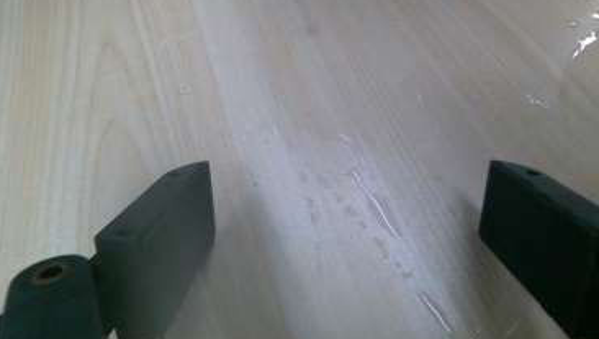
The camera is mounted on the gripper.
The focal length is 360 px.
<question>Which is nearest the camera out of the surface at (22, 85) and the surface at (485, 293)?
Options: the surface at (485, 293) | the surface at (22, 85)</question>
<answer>the surface at (485, 293)</answer>
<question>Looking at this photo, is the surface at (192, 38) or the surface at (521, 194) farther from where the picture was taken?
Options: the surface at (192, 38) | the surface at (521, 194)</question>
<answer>the surface at (192, 38)</answer>
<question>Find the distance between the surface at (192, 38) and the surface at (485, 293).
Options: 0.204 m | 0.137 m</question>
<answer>0.137 m</answer>
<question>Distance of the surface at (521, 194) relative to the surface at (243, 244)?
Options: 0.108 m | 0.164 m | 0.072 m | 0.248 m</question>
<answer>0.072 m</answer>
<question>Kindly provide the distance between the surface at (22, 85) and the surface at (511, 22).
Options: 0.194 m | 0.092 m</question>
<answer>0.194 m</answer>
